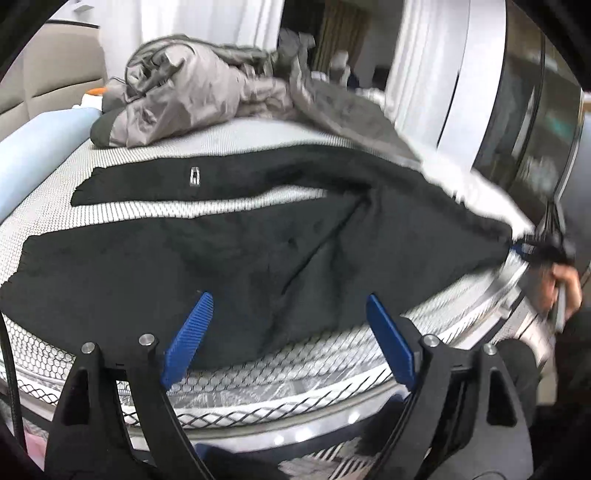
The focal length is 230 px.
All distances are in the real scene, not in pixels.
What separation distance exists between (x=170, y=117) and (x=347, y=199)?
1.585ft

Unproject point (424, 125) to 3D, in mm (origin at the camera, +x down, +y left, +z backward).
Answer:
(-1178, -1499, -1963)

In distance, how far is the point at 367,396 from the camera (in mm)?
149

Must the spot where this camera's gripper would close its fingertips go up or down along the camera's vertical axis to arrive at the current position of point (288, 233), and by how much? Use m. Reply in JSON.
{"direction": "up", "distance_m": 0.033}

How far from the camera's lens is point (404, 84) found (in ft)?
5.313

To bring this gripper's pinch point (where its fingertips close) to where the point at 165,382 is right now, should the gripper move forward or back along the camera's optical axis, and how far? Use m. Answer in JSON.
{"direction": "back", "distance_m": 0.080}

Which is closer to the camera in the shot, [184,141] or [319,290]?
[319,290]

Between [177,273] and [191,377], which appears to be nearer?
[191,377]

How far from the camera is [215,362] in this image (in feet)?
0.494

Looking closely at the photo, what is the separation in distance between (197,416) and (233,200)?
28.6 centimetres

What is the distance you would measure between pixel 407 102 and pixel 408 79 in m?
0.255

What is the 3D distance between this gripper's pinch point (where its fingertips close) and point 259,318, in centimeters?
7.4

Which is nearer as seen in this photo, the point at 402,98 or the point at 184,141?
the point at 184,141

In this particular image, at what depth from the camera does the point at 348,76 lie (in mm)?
2280

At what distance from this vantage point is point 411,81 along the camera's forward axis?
1599 mm

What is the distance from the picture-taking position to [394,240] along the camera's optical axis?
0.263 m

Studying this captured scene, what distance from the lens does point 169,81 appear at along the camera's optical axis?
1.342 feet

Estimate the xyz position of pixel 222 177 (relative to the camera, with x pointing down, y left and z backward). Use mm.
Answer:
(-95, 116, -372)

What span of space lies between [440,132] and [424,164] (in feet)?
5.735

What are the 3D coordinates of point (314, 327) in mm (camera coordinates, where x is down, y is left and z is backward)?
(84, -22, -186)

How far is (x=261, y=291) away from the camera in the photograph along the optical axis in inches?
8.01

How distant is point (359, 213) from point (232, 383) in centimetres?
25.0

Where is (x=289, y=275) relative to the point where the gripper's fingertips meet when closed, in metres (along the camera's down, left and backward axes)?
(0.008, 0.000, -0.090)

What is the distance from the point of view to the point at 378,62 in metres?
2.964

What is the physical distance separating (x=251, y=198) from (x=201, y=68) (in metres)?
0.435

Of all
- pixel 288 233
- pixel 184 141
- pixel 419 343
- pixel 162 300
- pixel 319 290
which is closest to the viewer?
pixel 419 343

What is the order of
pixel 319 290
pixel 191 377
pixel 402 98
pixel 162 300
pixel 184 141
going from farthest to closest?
pixel 402 98, pixel 184 141, pixel 319 290, pixel 162 300, pixel 191 377
